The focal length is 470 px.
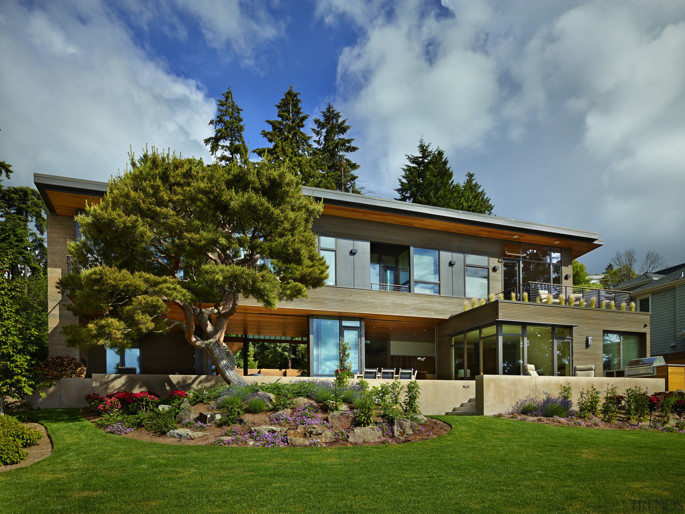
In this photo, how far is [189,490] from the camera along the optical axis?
5989 mm

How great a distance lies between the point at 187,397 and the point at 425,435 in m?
6.24

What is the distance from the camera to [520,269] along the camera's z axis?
20998 millimetres

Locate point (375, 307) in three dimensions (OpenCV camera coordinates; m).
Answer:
(1.32, 1.99, 18.33)

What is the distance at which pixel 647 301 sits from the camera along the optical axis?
89.5ft

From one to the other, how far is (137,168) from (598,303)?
18.9 meters

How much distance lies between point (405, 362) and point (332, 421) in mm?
12108

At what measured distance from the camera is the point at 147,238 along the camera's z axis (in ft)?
39.1

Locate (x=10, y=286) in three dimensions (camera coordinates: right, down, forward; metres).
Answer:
(-6.73, 0.59, 9.45)

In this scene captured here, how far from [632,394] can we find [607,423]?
1.32 metres

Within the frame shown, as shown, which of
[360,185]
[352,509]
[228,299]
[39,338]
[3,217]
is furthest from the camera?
[360,185]

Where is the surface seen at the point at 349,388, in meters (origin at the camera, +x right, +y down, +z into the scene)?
(0.19, 3.42, 12.13)

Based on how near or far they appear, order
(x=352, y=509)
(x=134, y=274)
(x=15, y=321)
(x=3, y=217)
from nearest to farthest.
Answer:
1. (x=352, y=509)
2. (x=15, y=321)
3. (x=134, y=274)
4. (x=3, y=217)

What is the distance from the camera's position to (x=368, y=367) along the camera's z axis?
72.3 feet

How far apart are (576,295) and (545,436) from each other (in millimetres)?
13215

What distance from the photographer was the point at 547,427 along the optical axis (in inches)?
434

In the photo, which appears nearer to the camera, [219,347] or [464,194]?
[219,347]

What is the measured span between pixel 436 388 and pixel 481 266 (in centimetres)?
800

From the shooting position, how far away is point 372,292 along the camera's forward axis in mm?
18375

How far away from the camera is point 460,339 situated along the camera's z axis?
19.2 metres

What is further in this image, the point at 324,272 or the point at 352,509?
the point at 324,272

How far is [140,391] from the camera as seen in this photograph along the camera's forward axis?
532 inches

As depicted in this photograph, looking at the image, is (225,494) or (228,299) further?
(228,299)
